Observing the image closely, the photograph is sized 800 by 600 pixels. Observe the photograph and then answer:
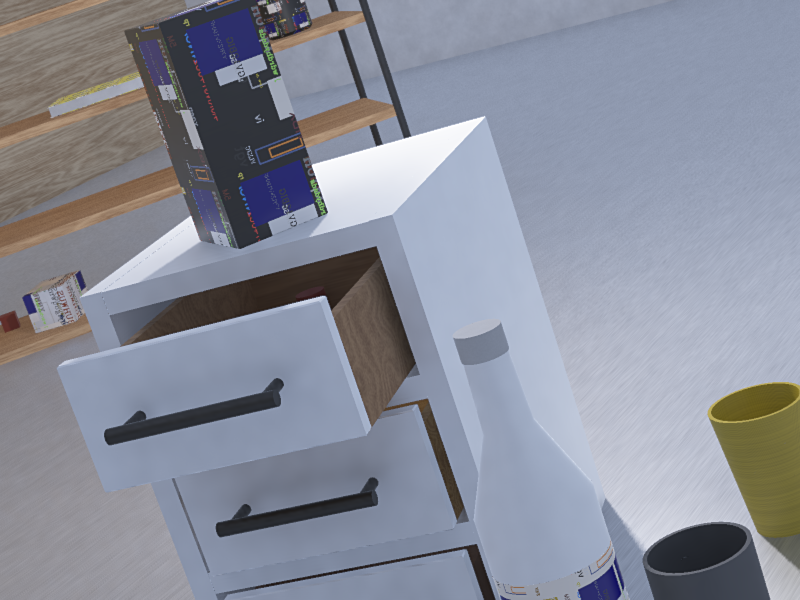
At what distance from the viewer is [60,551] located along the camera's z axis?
1.818 m

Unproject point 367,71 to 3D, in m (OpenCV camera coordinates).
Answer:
(-0.106, -0.746, 5.433)

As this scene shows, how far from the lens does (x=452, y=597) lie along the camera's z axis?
1.176 meters

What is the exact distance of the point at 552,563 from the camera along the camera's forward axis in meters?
0.981

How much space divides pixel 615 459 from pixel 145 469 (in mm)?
589

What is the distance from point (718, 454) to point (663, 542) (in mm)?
423

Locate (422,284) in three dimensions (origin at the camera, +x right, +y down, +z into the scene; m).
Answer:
(0.015, -0.011, 1.134)

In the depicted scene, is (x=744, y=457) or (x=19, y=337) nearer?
(x=744, y=457)

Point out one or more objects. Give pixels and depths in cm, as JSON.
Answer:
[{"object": "cup", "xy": [763, 452], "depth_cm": 126.0}]

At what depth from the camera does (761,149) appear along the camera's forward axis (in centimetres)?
259.7

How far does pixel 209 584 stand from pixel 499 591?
0.304 metres

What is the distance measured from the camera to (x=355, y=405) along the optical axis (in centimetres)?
104.2

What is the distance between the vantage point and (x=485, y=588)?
1.200 m

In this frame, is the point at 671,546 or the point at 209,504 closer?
the point at 671,546

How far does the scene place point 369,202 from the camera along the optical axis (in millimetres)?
1182

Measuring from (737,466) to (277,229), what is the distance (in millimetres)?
402

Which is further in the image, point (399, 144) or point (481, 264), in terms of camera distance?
point (399, 144)

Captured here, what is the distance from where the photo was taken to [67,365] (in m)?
1.086
